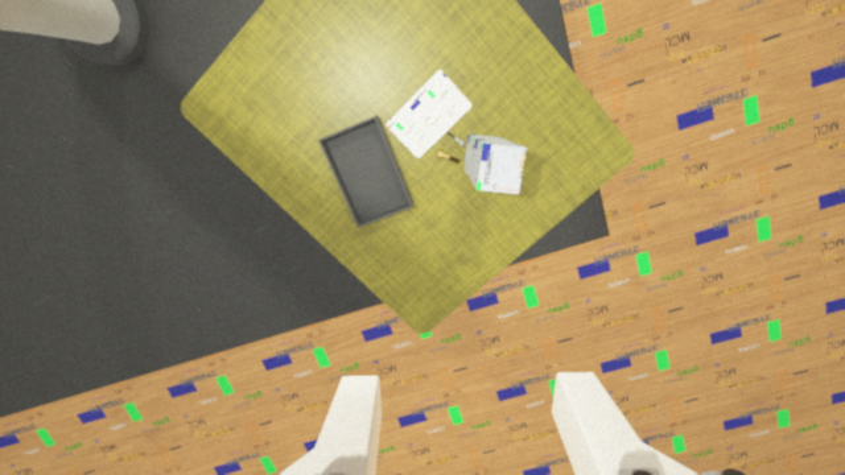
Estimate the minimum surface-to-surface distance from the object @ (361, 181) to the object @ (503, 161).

roughly 7 centimeters

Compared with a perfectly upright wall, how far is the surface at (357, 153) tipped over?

roughly 90 deg

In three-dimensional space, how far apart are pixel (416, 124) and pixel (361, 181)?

roughly 9 centimeters

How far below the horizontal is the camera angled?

roughly 73 deg

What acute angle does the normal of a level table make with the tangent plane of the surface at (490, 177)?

roughly 90 deg

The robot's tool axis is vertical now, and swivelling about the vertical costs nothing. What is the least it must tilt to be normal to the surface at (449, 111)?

roughly 0 deg

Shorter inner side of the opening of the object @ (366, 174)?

roughly 7 centimeters

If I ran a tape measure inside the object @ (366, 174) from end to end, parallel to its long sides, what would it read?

roughly 10 centimeters

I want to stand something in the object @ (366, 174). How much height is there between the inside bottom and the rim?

roughly 2 centimeters

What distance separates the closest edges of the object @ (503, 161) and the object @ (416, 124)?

roughly 2 centimeters

